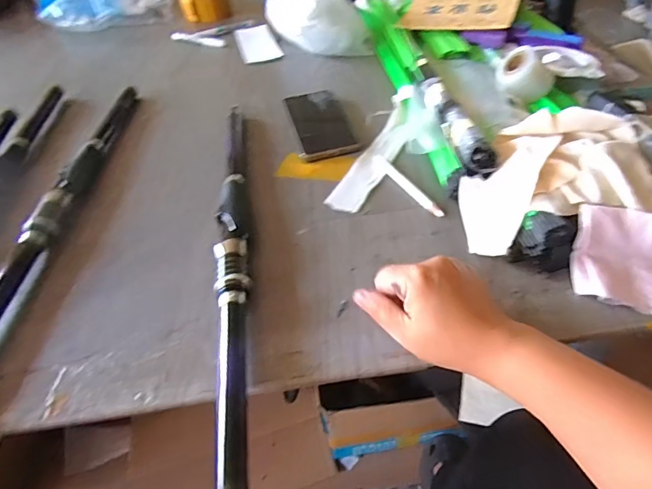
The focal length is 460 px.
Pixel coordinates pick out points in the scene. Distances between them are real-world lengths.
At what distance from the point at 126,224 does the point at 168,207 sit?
45 mm

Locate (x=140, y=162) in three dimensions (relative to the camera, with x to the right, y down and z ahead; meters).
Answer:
(-0.226, -0.103, 0.618)

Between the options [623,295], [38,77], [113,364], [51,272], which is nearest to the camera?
[623,295]

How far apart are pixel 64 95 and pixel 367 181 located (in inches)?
21.41

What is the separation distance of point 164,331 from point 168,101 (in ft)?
1.489

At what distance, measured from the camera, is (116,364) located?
392 millimetres

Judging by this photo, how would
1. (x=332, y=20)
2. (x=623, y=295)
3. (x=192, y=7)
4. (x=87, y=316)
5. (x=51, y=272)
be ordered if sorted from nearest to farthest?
1. (x=623, y=295)
2. (x=87, y=316)
3. (x=51, y=272)
4. (x=332, y=20)
5. (x=192, y=7)

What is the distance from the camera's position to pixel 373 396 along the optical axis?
883 mm

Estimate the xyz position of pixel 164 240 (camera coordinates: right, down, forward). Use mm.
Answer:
(-161, -5, 503)

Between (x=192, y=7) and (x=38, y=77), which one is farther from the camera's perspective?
(x=192, y=7)

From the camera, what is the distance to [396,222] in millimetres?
471

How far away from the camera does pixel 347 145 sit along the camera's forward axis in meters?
0.585

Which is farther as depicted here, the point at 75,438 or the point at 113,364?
the point at 75,438

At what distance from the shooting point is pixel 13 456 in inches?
38.28

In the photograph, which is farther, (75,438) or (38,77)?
(75,438)

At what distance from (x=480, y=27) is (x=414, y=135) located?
279 millimetres

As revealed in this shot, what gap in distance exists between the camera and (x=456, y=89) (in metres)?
0.564

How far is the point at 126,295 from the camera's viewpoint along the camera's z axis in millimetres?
455

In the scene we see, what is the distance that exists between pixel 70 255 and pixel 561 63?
0.635 meters

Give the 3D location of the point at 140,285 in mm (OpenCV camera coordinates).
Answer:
(-168, 38, 459)

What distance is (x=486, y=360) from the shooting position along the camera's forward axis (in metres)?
0.300

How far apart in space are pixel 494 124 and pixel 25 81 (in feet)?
2.568

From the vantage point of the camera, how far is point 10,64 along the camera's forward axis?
3.017ft
